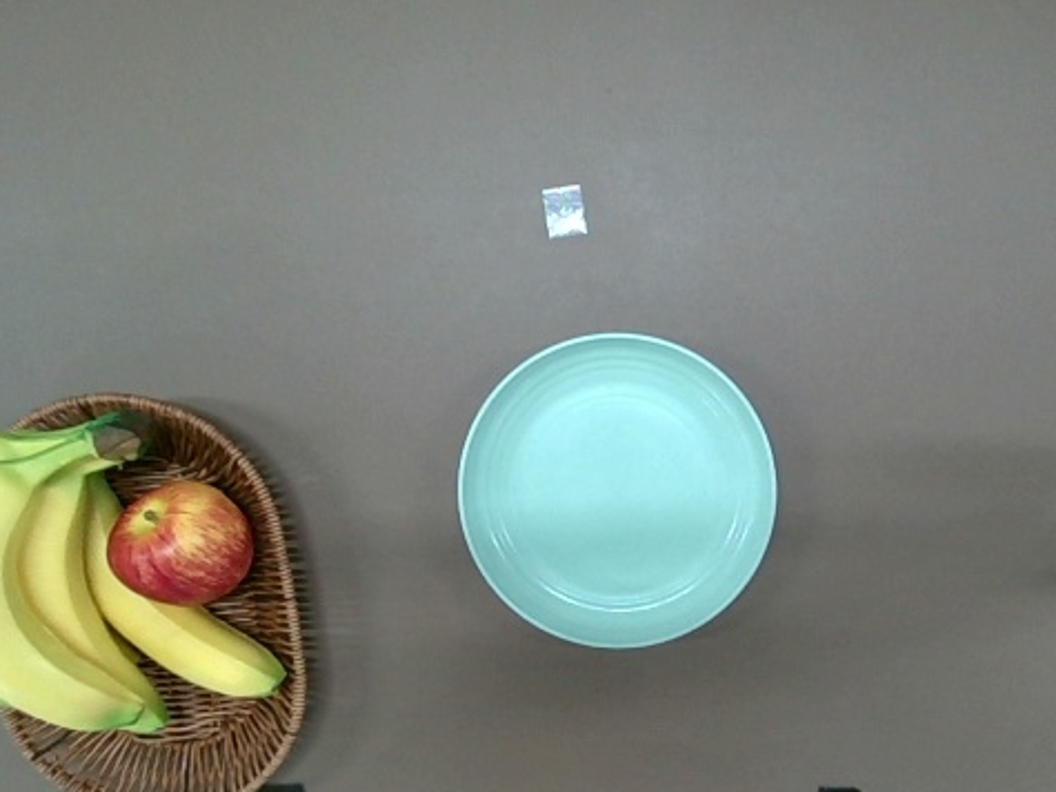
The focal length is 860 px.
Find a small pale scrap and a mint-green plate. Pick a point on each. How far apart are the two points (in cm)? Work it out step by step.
Small pale scrap: at (563, 208), depth ≈ 53.3 cm
Mint-green plate: at (619, 459), depth ≈ 54.9 cm
Difference across the image ≈ 15.9 cm
Depth difference = 54.9 − 53.3 = 1.6 cm
Total distance = √(difference across the image² + depth difference²) = √(15.9² + 1.6²) = 16.0 cm
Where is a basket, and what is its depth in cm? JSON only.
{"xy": [218, 748], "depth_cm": 57.0}
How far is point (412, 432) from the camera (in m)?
0.555
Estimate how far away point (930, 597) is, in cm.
56.4
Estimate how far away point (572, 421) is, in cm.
54.5
